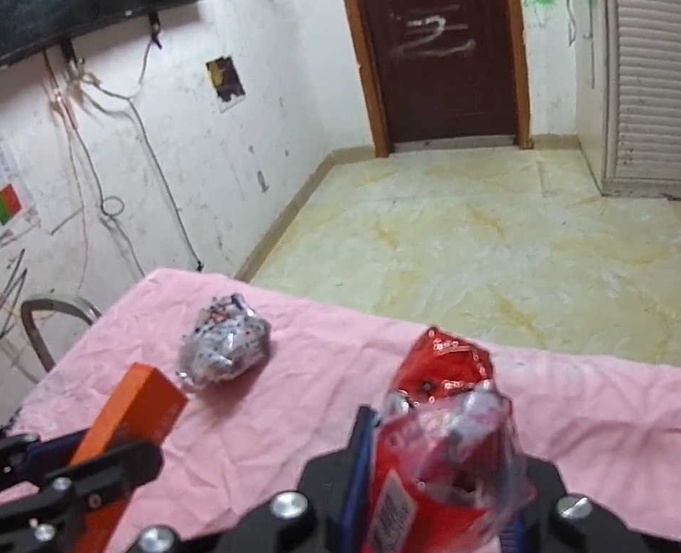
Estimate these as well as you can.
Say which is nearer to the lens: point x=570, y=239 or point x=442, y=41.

Point x=570, y=239.

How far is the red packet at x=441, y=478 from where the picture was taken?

8cm.

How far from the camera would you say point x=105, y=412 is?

17cm.

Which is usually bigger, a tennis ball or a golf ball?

A tennis ball

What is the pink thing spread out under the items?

A tablecloth

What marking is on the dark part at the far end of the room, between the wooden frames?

White scribbled lines

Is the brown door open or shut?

Shut

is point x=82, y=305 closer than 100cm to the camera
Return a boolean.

True

